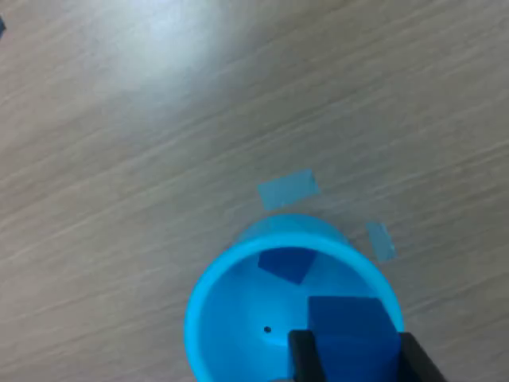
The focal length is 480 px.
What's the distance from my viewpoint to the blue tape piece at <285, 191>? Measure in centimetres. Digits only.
28.6
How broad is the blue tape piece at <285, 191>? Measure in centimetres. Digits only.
1.7
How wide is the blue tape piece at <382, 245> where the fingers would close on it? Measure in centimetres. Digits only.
1.1
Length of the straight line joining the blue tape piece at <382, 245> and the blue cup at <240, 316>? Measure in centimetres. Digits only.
9.4
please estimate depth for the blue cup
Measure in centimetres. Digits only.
28.6
